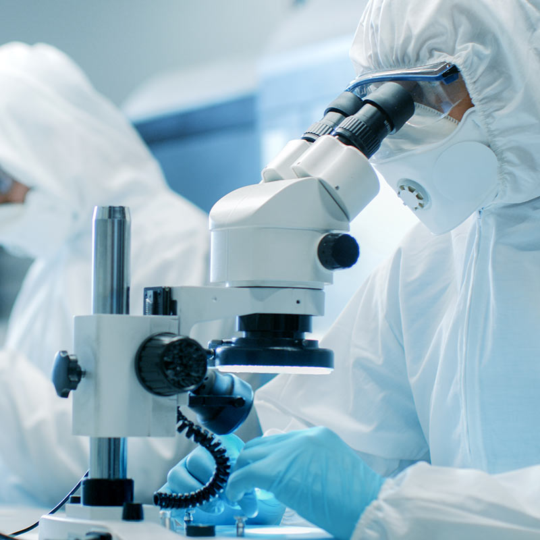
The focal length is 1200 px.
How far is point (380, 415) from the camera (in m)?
1.395
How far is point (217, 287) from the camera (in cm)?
106.6
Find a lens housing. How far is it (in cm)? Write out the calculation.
Location: (376, 118)
Endpoints: (344, 144), (408, 92)
Apparent size = sqrt((408 - 344)^2 + (144 - 92)^2) = 82 px
Actual size: about 7.6 cm
Depth = focal length * actual size / apparent size = 1200 * 7.6 / 82 = 111.2 cm
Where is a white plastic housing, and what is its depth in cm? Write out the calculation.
Location: (273, 235)
Endpoints: (211, 256), (342, 210)
Apparent size = sqrt((342 - 211)^2 + (256 - 210)^2) = 139 px
Actual size: about 12.3 cm
Depth = focal length * actual size / apparent size = 1200 * 12.3 / 139 = 106.2 cm
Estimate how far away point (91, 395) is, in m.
1.039
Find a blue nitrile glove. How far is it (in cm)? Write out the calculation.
Location: (220, 505)
Endpoints: (175, 466), (279, 521)
Apparent size = sqrt((279 - 175)^2 + (521 - 466)^2) = 118 px
Actual size: about 12.0 cm
Depth = focal length * actual size / apparent size = 1200 * 12.0 / 118 = 122.0 cm
